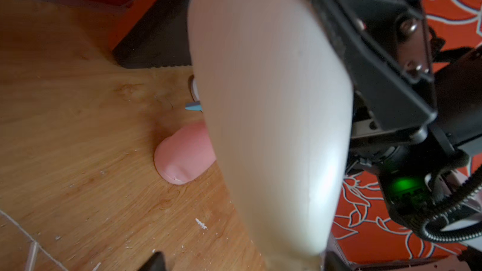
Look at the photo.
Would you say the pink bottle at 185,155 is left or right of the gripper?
For the pink bottle at 185,155, it's left.
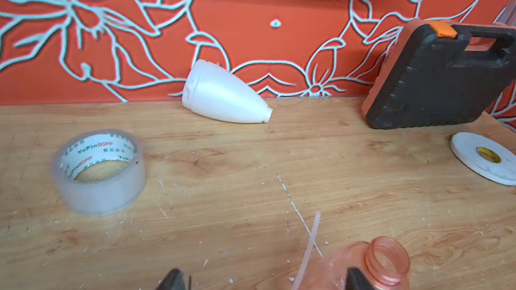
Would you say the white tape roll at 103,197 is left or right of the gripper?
For the white tape roll at 103,197, it's left.
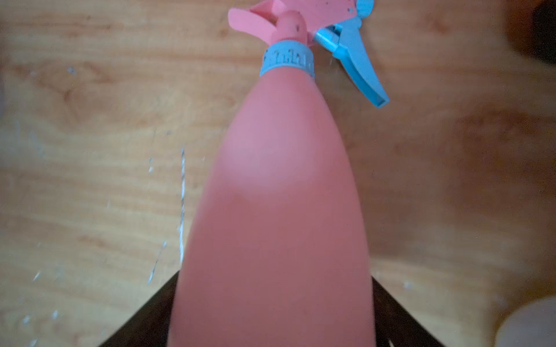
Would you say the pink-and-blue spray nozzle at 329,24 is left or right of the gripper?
For the pink-and-blue spray nozzle at 329,24, it's right.
